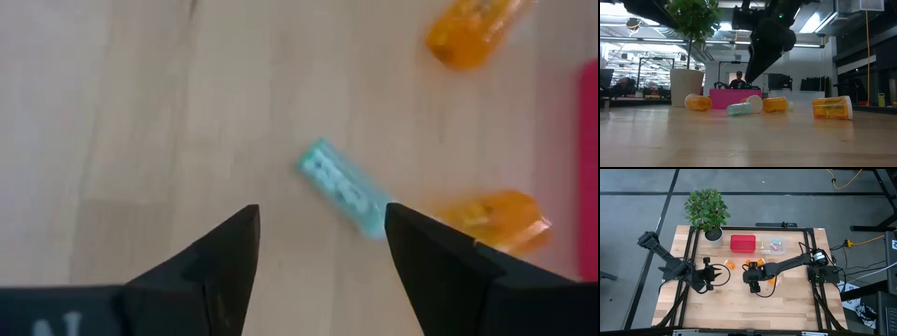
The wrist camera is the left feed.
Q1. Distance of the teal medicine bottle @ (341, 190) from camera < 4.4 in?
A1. No

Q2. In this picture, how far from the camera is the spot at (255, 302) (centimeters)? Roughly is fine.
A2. 18 cm

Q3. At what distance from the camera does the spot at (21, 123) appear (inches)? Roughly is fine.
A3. 6 in

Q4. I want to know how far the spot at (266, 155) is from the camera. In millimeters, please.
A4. 181 mm

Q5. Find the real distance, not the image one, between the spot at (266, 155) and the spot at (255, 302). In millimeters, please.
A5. 88 mm

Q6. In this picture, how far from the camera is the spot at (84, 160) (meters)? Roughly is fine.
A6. 0.16 m

